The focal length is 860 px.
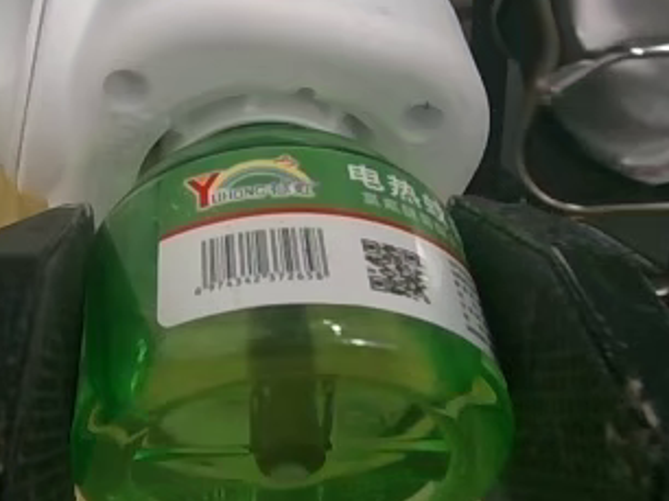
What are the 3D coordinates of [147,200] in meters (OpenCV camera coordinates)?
(-0.018, -0.005, 0.083)

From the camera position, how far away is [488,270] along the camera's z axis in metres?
0.087

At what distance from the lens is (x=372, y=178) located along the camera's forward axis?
0.274 feet

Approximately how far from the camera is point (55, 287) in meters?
0.072

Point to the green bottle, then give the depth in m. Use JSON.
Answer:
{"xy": [294, 348], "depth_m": 0.070}

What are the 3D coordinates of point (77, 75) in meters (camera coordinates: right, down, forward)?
(-0.030, -0.020, 0.096)

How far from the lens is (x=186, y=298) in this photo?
0.238ft

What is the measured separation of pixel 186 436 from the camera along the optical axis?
75 mm

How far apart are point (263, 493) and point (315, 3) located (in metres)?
0.053

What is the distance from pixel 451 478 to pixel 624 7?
96.3 centimetres

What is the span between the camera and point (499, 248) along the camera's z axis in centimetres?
8.4

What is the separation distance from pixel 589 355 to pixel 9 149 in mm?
71

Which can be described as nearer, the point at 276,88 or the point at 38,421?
the point at 38,421

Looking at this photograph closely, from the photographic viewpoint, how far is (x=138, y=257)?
7.8 centimetres

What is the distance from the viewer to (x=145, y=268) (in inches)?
3.02

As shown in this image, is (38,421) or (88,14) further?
(88,14)
